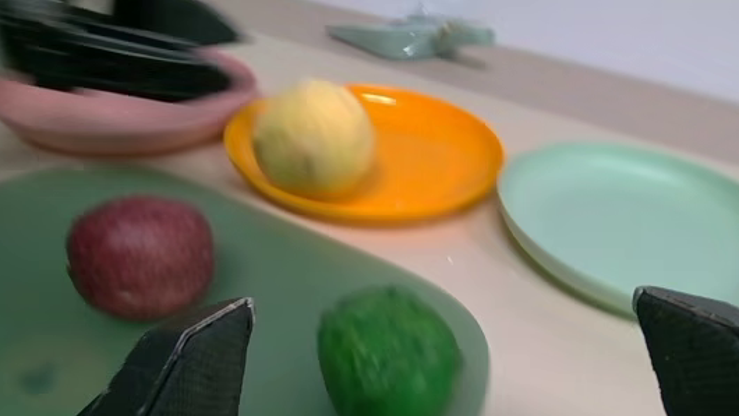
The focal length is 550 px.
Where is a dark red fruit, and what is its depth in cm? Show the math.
Pixel: (140, 250)
Edge pixels: (140, 196), (140, 320)
Size in the image = 320 - 196 = 124 px
Real size ~ 5.5 cm
Distance = focal length * real size / size in the image = 550 * 5.5 / 124 = 24.4 cm
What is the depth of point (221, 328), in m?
0.085
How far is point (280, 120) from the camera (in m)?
0.313
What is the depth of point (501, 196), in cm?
35.1
